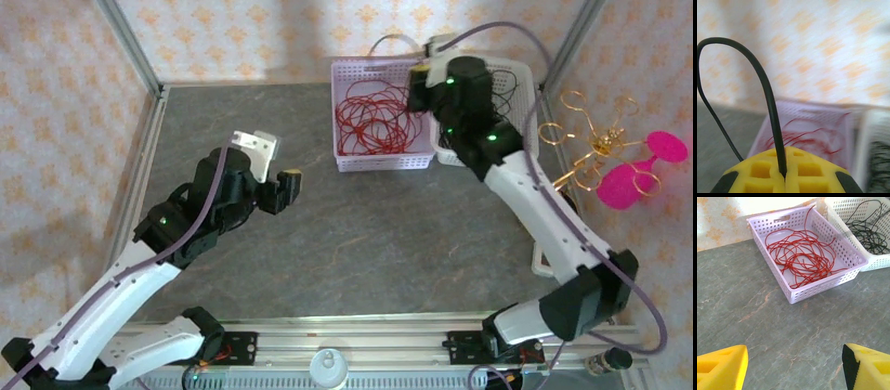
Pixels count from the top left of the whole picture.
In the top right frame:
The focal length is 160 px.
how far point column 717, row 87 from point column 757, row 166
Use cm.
Straight line: 65.4 cm.

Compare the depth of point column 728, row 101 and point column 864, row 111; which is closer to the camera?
Point column 864, row 111 is closer.

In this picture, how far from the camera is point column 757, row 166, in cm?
About 7.0 cm from the camera.

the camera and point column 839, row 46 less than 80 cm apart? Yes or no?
yes

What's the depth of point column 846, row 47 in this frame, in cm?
Approximately 40.1 cm.

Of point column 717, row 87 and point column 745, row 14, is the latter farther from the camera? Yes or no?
no

